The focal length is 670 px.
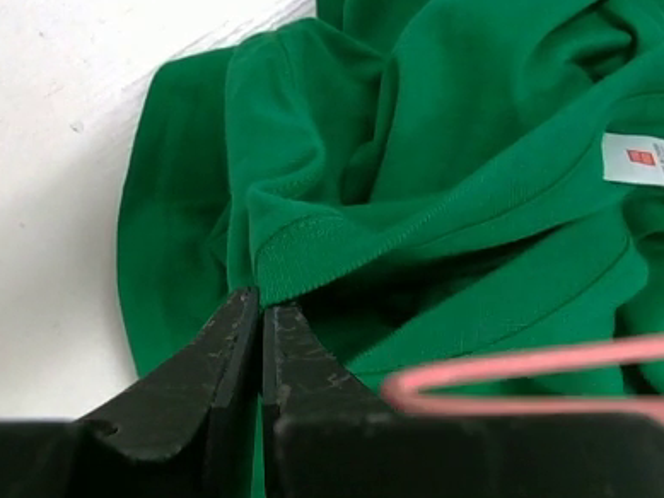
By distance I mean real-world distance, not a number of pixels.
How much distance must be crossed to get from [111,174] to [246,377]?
0.588 ft

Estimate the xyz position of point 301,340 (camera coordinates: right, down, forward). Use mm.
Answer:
(-5, 15, 110)

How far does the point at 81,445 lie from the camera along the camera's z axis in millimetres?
37

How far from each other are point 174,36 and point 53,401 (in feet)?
0.509

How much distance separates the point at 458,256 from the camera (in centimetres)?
19.2

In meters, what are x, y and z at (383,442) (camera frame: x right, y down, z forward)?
(0.002, 0.009, 0.033)

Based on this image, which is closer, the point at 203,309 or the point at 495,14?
the point at 495,14

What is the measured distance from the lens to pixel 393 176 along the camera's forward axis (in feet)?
0.706

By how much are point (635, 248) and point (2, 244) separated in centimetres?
22.7

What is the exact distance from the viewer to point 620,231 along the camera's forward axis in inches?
8.10

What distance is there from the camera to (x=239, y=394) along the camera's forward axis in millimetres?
100

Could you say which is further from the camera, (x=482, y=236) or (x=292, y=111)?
(x=292, y=111)

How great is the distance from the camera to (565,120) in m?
0.197

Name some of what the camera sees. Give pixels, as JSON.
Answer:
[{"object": "t-shirt", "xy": [417, 188]}]

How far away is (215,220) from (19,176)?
0.265 feet

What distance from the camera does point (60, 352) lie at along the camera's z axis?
0.848ft

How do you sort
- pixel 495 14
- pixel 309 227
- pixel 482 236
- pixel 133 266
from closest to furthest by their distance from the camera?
1. pixel 309 227
2. pixel 482 236
3. pixel 495 14
4. pixel 133 266

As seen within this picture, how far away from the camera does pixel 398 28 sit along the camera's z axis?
27.0cm
